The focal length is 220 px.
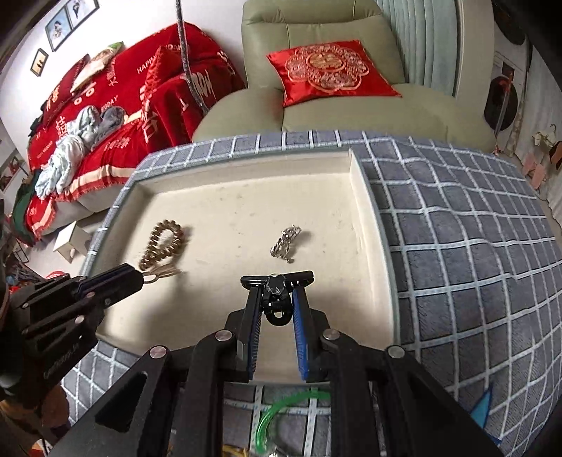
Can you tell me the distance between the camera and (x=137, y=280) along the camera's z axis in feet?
0.465

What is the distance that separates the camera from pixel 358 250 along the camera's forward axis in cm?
17.4

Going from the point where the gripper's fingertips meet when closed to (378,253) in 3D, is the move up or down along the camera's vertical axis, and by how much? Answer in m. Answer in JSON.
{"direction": "up", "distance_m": 0.027}

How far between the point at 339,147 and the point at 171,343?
24.8 centimetres

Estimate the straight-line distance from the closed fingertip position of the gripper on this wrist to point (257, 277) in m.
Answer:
0.018

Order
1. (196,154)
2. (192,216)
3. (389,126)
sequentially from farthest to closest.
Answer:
(389,126) > (196,154) > (192,216)

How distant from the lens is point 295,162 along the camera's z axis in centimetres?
22.4

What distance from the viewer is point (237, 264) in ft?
0.607

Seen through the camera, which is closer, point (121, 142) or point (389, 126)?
point (389, 126)

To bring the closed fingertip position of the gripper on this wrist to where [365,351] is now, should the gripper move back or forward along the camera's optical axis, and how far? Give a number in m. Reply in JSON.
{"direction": "back", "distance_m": 0.062}

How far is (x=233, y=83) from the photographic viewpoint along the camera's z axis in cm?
102.7

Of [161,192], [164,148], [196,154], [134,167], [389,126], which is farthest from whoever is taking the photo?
[134,167]

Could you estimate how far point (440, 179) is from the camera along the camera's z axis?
0.664 feet

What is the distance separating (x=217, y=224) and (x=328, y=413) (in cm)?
19.6

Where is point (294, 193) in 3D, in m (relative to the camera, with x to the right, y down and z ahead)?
(0.020, -0.049, 0.222)

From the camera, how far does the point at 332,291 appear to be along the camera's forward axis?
0.520 ft

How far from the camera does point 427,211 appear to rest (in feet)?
0.597

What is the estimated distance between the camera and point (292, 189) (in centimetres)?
22.5

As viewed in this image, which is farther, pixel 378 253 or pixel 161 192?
pixel 161 192

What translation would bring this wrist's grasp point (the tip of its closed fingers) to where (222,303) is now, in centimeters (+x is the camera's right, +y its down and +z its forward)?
(-4.4, 1.5, 3.8)

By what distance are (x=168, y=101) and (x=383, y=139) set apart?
27.22 inches

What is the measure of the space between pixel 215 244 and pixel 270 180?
0.097m

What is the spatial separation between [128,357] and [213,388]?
0.579ft

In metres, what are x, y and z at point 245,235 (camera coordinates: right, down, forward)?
(-0.028, -0.004, 0.201)

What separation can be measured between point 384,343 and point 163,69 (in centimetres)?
106.9

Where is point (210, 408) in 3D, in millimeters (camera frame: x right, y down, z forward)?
(-17, 43, 41)

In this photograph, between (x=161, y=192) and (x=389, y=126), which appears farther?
(x=389, y=126)
